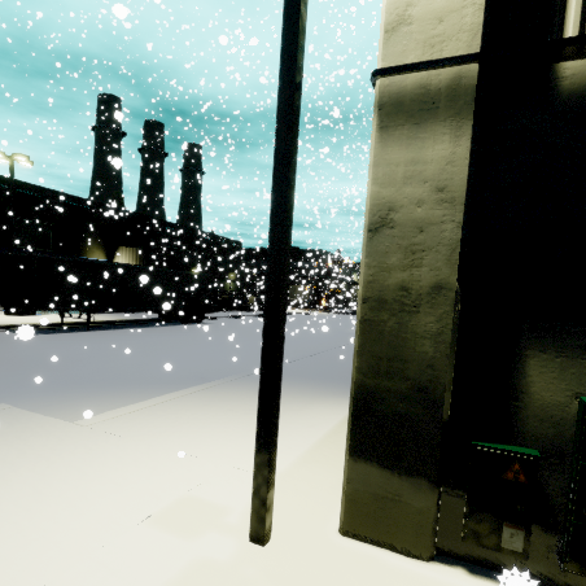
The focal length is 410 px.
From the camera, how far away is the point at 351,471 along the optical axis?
4371mm

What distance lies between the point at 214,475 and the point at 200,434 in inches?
65.2

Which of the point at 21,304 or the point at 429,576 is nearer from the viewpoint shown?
the point at 429,576

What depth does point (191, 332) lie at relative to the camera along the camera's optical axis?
25999 millimetres

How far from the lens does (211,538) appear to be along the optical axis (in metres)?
4.12

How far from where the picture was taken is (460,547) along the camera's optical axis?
13.5ft

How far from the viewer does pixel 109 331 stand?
23.7m

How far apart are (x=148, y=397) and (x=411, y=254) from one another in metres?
8.40

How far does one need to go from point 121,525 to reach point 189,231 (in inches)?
2167

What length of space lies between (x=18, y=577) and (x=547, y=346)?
518cm

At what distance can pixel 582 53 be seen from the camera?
12.6ft

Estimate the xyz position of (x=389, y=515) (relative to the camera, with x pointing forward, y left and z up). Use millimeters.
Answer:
(4202, -1004, -2332)

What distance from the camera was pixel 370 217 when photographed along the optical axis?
14.4ft

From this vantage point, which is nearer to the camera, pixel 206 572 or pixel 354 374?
pixel 206 572

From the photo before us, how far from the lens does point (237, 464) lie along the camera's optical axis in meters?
6.03

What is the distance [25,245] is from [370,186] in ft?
134

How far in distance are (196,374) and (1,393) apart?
551cm

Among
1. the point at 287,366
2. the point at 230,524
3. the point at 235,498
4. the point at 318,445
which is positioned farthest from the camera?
the point at 287,366

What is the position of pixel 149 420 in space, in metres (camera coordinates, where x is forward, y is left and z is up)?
(7.72, 2.77, -2.48)

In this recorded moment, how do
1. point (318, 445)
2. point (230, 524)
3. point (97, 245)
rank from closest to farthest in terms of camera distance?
point (230, 524) → point (318, 445) → point (97, 245)

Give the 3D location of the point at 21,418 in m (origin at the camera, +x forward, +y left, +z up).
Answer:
(7.30, 5.03, -2.33)

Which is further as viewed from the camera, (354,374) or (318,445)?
(318,445)

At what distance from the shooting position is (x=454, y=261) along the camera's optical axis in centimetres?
407
